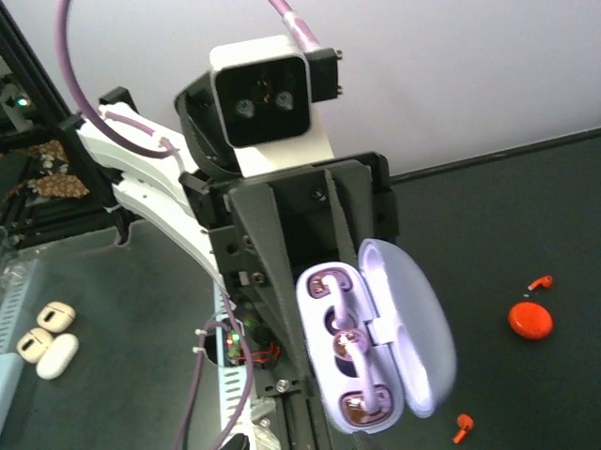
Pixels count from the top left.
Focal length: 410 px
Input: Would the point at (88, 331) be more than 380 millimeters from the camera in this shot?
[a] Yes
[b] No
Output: [a] Yes
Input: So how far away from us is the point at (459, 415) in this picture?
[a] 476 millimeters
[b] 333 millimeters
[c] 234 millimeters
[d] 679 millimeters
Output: [a] 476 millimeters
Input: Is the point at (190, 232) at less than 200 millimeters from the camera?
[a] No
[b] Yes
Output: [a] No
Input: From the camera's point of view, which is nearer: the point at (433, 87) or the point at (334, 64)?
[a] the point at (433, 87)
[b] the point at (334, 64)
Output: [b] the point at (334, 64)
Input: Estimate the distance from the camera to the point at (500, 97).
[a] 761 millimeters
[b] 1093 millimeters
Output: [a] 761 millimeters
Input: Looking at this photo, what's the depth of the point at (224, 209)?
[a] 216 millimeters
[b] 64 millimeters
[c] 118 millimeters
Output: [a] 216 millimeters
